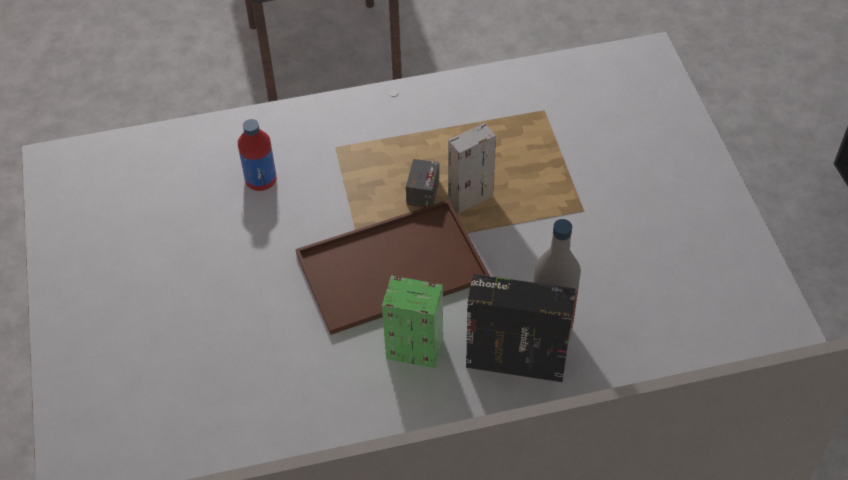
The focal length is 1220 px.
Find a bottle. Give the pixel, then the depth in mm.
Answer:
[256, 157], 2290 mm

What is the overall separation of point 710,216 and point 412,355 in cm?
64.9

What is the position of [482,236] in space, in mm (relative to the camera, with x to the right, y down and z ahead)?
(110, -7, 2289)

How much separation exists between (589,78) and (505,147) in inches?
10.42

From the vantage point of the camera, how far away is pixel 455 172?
224.3cm

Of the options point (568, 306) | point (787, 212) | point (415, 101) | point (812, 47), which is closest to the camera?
point (568, 306)

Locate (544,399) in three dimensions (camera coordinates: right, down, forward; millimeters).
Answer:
(205, 271, 2073)

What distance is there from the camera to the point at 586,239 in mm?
2281

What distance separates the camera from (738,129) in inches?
140.99

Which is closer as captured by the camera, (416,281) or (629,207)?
(416,281)

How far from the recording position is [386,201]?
7.686ft

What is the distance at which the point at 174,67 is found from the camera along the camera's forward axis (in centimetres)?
377.7

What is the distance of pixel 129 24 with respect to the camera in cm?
390.0

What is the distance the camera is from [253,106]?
250.5 cm

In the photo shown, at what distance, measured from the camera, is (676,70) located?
2549mm

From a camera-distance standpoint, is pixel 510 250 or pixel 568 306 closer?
pixel 568 306

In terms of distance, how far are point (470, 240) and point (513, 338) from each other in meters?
0.304

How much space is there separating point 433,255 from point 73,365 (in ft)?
2.199
